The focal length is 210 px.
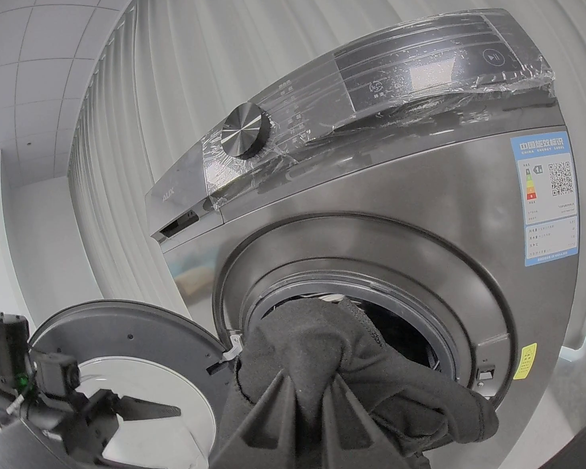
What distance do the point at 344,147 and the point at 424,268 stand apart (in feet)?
0.439

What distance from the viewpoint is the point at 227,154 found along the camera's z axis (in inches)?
9.17

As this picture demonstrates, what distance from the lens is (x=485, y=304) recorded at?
0.144 metres

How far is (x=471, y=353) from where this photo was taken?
158mm

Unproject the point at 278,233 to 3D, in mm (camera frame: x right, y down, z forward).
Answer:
(-16, -1, 237)

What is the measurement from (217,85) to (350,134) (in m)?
0.837

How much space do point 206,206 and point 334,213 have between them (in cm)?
17.3

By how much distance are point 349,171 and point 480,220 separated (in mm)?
121

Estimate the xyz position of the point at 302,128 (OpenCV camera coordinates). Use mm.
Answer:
(8, -97, 181)

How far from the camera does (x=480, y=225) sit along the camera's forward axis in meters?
0.134

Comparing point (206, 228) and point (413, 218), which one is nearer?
point (413, 218)

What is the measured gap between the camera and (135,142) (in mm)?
1026

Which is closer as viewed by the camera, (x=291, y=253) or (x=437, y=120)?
(x=437, y=120)

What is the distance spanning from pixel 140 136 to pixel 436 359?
149.6cm

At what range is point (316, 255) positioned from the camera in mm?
225

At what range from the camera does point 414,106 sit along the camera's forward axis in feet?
0.440

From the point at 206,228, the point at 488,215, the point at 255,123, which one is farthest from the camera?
the point at 206,228

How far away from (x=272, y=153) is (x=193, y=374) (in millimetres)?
354

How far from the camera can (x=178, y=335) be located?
0.927ft

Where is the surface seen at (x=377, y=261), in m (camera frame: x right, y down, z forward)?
(0.084, 0.026, 0.194)

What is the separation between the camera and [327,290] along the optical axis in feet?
0.723

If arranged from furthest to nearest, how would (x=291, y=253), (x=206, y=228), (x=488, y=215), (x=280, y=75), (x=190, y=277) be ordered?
(x=280, y=75), (x=190, y=277), (x=206, y=228), (x=291, y=253), (x=488, y=215)
